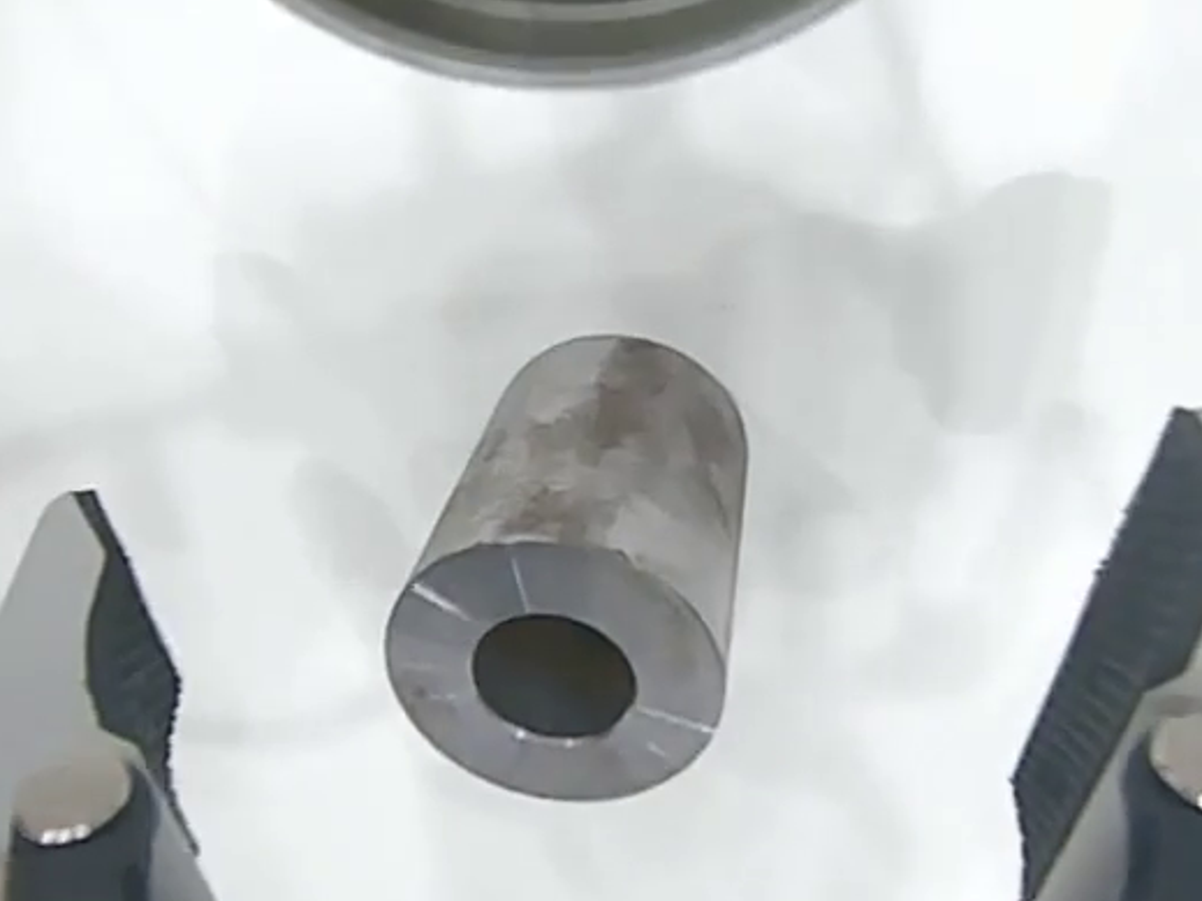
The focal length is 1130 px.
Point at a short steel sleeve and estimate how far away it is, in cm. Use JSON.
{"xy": [607, 568], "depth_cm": 11.5}
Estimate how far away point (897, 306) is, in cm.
14.9
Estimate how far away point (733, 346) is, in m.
0.155
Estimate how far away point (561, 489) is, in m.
0.123
